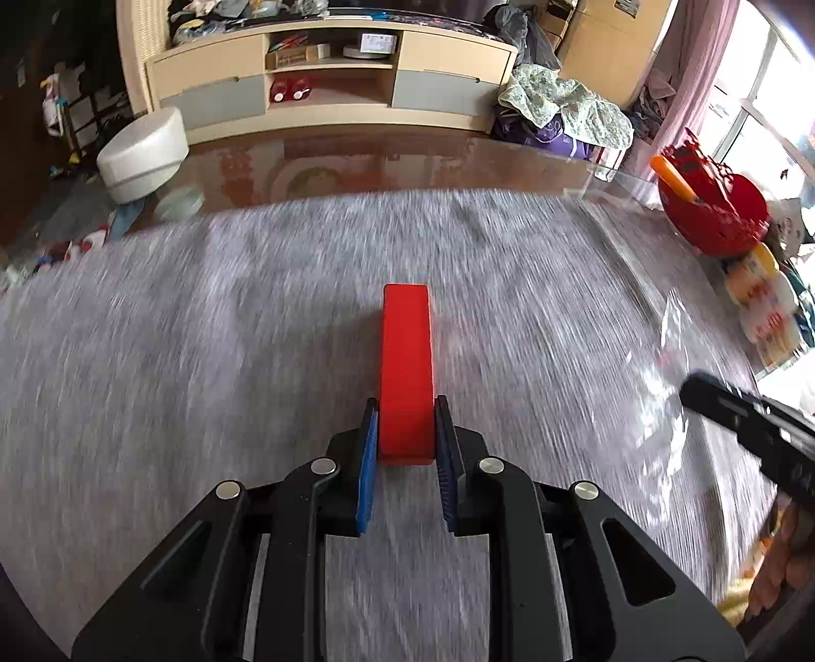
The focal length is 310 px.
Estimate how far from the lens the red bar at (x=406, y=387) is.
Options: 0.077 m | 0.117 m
0.117 m
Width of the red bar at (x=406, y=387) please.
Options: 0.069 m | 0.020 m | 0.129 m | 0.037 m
0.020 m
